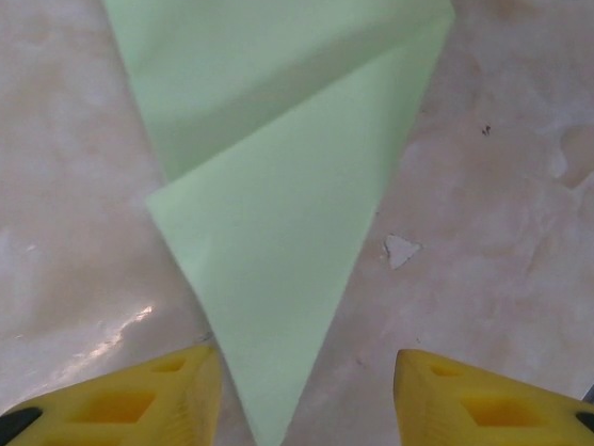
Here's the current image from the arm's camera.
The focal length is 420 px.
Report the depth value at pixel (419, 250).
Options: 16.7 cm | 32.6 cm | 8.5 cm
16.7 cm
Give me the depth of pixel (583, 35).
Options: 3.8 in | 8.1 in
8.1 in
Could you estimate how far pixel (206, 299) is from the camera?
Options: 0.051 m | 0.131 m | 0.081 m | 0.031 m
0.131 m
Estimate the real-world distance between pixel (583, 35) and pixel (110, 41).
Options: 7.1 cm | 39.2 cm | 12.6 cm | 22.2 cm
22.2 cm
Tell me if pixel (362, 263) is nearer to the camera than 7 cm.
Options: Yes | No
No
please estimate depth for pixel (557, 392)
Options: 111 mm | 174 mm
174 mm
